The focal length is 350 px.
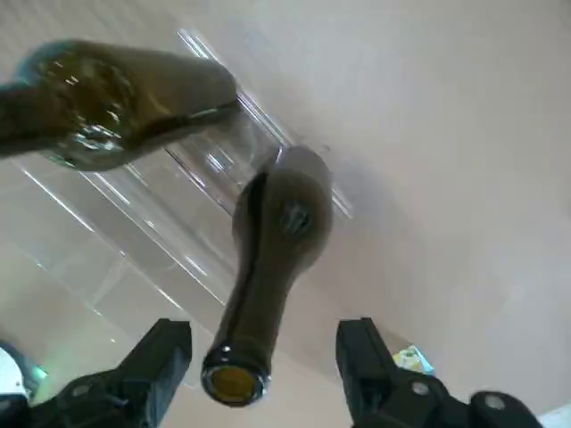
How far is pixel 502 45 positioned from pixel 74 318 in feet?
2.256

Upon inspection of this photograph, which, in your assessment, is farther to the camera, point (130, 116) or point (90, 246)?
point (90, 246)

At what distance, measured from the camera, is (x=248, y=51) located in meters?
0.388

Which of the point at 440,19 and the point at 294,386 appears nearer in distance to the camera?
the point at 440,19

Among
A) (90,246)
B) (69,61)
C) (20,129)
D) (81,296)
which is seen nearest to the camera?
(20,129)

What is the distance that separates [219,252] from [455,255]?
0.318 meters

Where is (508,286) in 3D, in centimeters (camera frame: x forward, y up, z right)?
(46.7, -9.4, 30.0)

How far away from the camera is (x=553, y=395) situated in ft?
1.723

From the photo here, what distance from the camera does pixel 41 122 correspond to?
5.80 inches

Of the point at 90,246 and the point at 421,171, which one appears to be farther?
the point at 90,246

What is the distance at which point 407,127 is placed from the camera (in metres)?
0.405

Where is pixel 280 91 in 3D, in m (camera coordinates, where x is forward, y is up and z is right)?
(0.401, 0.147, -0.009)

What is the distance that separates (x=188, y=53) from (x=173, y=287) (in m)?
0.317

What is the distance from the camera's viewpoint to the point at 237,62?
39.3 cm

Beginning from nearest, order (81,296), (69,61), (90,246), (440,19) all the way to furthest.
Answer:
(69,61)
(440,19)
(90,246)
(81,296)

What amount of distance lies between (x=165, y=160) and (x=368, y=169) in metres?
0.257

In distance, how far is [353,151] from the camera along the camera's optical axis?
0.419m

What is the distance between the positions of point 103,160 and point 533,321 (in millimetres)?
565

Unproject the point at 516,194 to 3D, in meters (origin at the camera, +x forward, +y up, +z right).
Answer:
(0.423, 0.028, 0.281)

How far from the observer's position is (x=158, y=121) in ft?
0.680

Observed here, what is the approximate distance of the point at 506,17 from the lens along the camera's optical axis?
1.177ft

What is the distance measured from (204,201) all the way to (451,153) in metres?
0.314

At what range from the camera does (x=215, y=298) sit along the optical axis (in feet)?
1.665
